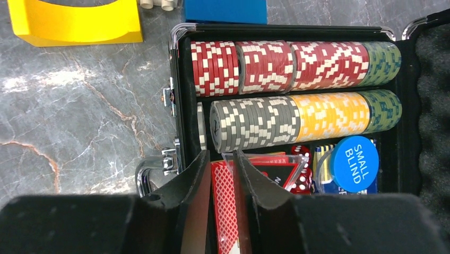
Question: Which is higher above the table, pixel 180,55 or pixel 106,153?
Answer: pixel 180,55

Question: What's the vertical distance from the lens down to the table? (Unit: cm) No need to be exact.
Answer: approximately 20 centimetres

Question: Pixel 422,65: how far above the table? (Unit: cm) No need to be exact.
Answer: approximately 5 centimetres

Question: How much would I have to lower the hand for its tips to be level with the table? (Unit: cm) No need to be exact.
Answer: approximately 5 centimetres

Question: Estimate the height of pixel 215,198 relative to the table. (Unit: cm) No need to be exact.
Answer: approximately 3 centimetres

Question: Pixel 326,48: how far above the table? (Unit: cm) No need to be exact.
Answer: approximately 5 centimetres

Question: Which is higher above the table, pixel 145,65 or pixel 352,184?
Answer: pixel 352,184

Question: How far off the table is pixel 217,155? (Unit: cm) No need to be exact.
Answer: approximately 3 centimetres

